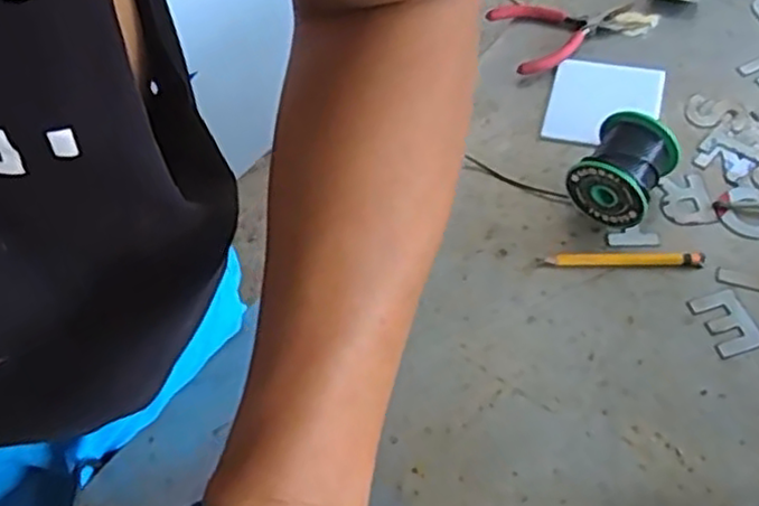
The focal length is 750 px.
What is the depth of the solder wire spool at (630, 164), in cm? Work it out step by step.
Endpoints: (655, 118), (590, 218)
Actual size ≈ 10.0 cm
Size in pixels = sqrt((655 - 590)^2 + (218 - 118)^2) = 119 px
Depth = focal length * actual size / size in pixels = 750 * 10.0 / 119 = 63.0 cm
